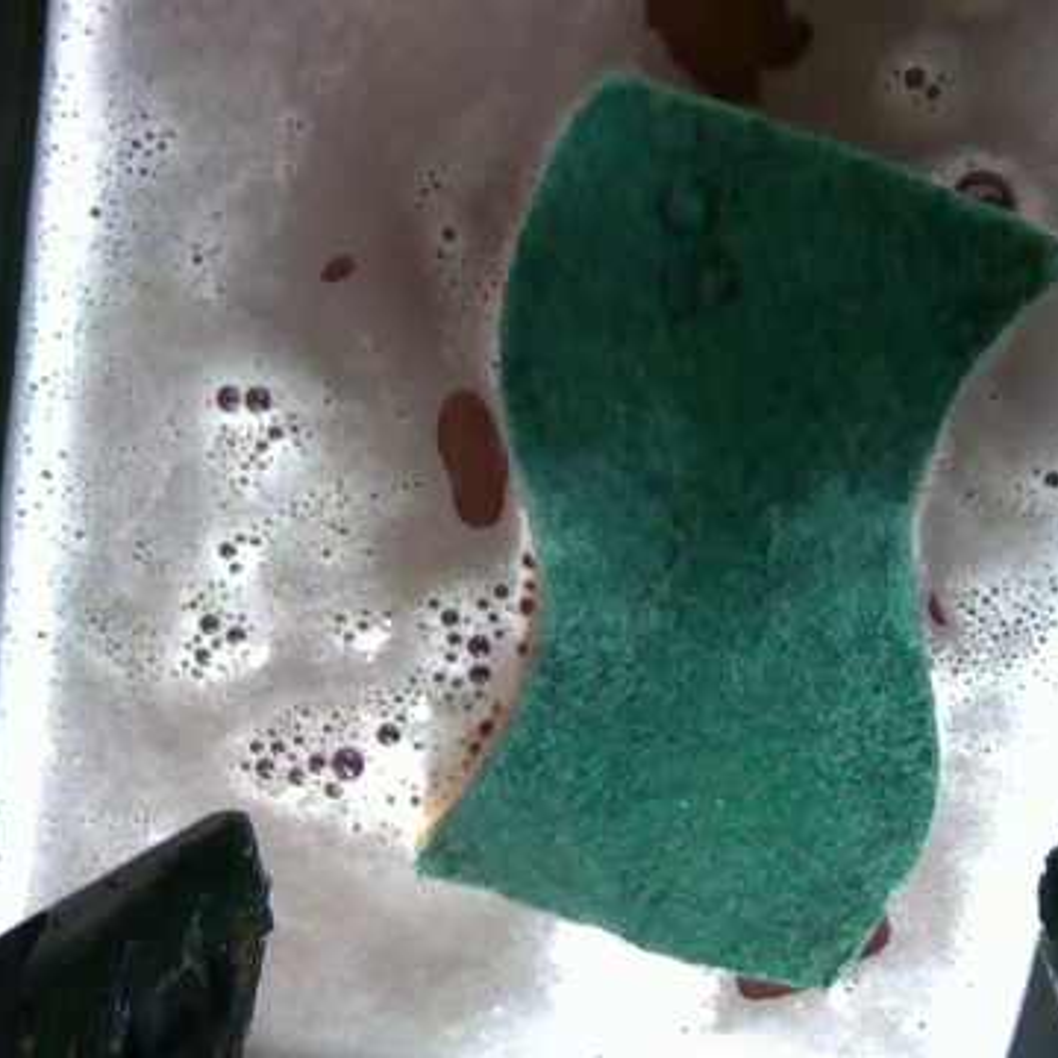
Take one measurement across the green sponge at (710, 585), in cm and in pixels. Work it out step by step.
Actual size ≈ 11.5 cm
Edge pixels: (624, 938), (820, 139)
Size in pixels = √((820 − 624)² + (938 − 139)²) = 823 px
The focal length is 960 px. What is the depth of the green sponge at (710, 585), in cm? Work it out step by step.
Distance = focal length × actual size ÷ size in pixels = 960 × 11.5 ÷ 823 = 13.4 cm
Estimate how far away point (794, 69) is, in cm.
13.7
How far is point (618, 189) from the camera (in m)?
0.122
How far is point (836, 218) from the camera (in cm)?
12.1
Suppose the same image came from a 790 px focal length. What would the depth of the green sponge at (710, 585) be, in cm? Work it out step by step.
Distance = focal length × actual size ÷ size in pixels = 790 × 11.5 ÷ 823 = 11.0 cm
